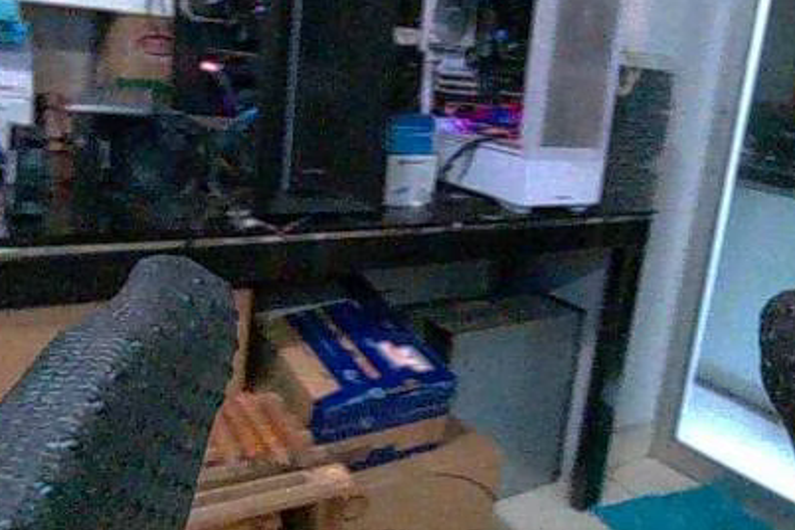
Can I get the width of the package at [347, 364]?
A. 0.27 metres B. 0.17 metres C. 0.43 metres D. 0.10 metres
A
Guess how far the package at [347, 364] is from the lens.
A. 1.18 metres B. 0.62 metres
A
